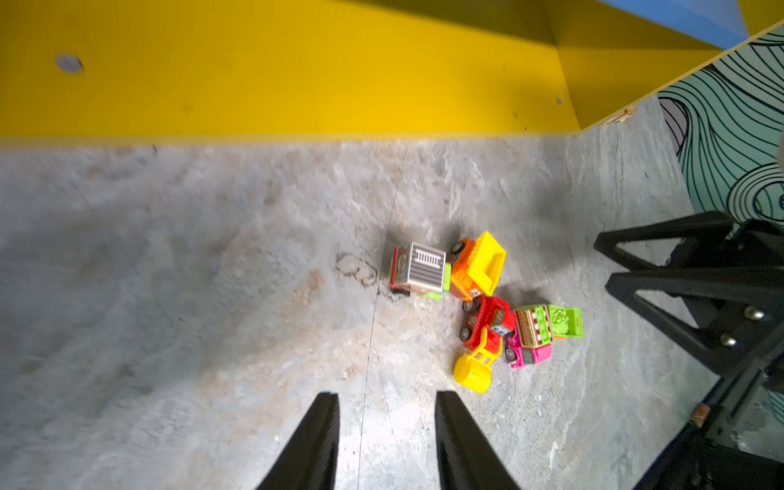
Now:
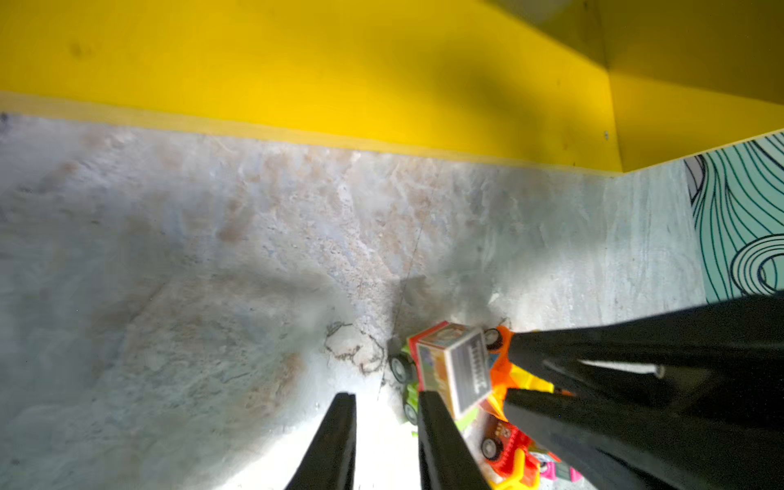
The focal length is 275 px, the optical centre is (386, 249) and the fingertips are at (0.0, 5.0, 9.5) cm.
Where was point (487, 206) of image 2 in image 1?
[450, 170]
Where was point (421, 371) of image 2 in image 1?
[399, 275]
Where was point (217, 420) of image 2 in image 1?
[276, 307]
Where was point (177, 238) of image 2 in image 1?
[241, 204]
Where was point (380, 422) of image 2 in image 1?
[378, 316]
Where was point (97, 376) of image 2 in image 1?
[211, 279]
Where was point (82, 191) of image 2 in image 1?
[192, 182]
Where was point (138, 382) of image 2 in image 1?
[231, 283]
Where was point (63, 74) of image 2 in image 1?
[181, 121]
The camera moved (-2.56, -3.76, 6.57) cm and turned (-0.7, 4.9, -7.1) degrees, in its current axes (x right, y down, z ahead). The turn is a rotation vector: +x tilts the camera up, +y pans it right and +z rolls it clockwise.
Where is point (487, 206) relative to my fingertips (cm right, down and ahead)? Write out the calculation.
Match in image 1: (450, 170)
Lens distortion: small
Corrected for the turn = (450, 170) rotated by (0.7, -4.9, 7.1) degrees = (435, 175)
Shift in x = 435 − 487 = -52 px
Pixels from centre = 435 − 386 = 49 px
Depth = (focal length × move right − pixels from centre × move ahead) / shift = (275 × (-2.56) − 49 × 6.57) / (-52) = (-704 − 321.93) / (-52) = -1025.93 / (-52) = 19.7 cm
Right of the camera ≈ 7.3 cm
Down from the camera ≈ -2.9 cm
From the fingertips = (right, down, depth) − fingertips = (7.3, -2.9, 19.7) − (0.0, 5.0, 9.5) = (7.3, -7.9, 10.2) cm
Between the fingers? no
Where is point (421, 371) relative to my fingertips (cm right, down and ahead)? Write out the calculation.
Match in image 1: (399, 275)
Lens distortion: small
Corrected for the turn = (399, 275) rotated by (0.7, -4.9, 7.1) degrees = (372, 272)
Shift in y = 272 − 371 = -99 px
Pixels from centre = 272 − 249 = 23 px
Depth = (focal length × move down − pixels from centre × move ahead) / shift = (275 × (-3.76) − 23 × 6.57) / (-99) = (-1034 − 151.11) / (-99) = -1185.11 / (-99) = 12.0 cm
Right of the camera ≈ 1.5 cm
Down from the camera ≈ 4.9 cm
From the fingertips = (right, down, depth) − fingertips = (1.5, 4.9, 12.0) − (0.0, 5.0, 9.5) = (1.5, -0.1, 2.5) cm
Between the fingers? no
